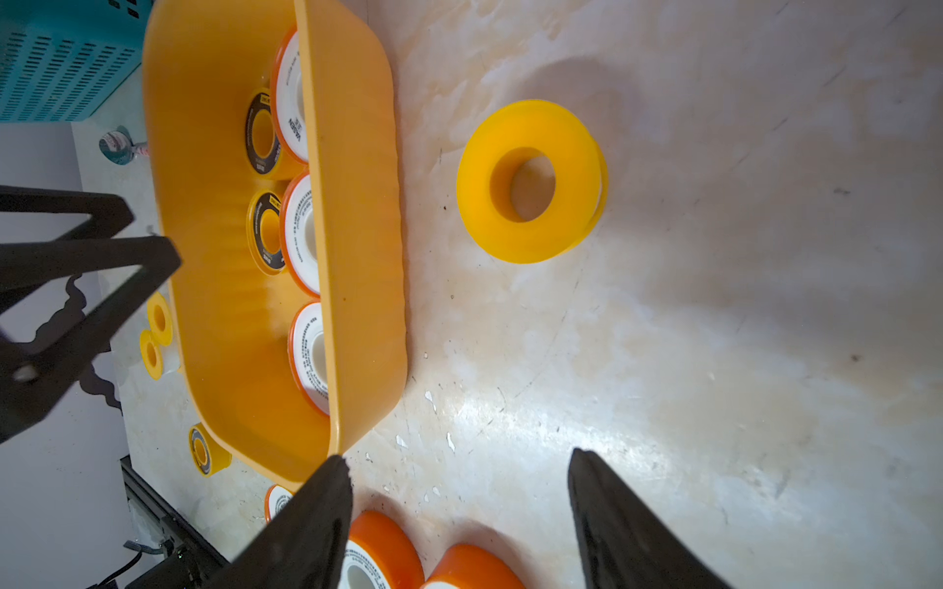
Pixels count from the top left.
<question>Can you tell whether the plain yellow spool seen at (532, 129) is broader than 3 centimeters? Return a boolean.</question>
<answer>True</answer>
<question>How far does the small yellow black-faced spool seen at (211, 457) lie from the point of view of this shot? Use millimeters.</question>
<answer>346 millimeters, roughly.</answer>
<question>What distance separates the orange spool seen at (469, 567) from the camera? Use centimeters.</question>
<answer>Its depth is about 19 centimeters.</answer>
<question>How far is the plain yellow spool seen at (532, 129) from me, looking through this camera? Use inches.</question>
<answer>5 inches.</answer>
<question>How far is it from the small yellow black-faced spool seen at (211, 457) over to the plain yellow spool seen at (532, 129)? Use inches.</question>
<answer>It's about 17 inches.</answer>
